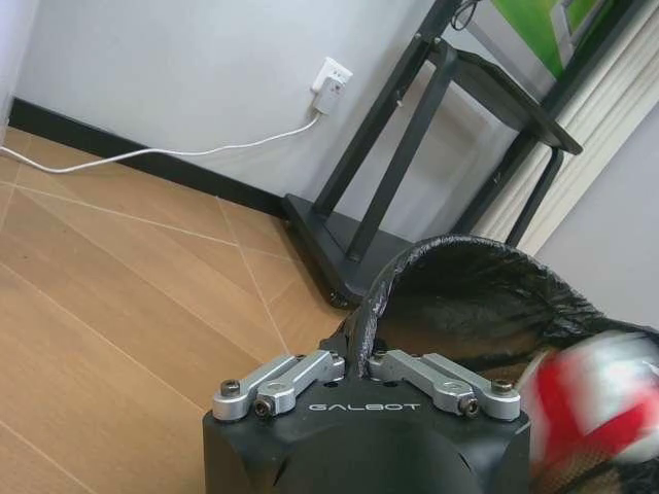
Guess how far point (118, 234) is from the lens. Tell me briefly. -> About 0.690 m from the camera.
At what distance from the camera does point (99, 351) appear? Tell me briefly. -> 0.475 m, roughly.
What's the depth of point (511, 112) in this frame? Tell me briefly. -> Estimated at 1.066 m.
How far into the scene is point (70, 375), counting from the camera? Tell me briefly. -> 0.430 m.
